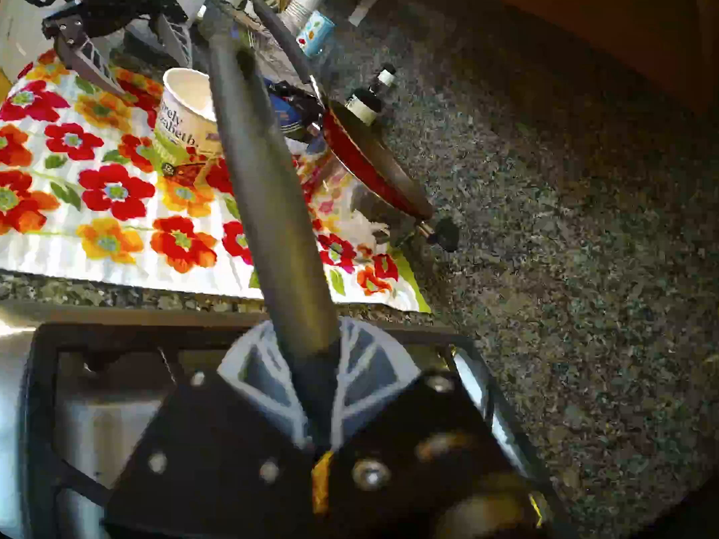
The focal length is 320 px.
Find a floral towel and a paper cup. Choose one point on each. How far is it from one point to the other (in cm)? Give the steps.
Floral towel: at (63, 191), depth: about 24.1 cm
Paper cup: at (185, 117), depth: about 28.6 cm
Offset in the image plane: about 11.1 cm
Depth offset = 28.6 - 24.1 = 4.5 cm
Straight-line distance = sqrt(offset in the image plane^2 + depth offset^2) = sqrt(11.1^2 + 4.5^2) = 12.0 cm
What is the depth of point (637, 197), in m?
0.352
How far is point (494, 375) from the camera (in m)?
0.451
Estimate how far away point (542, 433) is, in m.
0.376
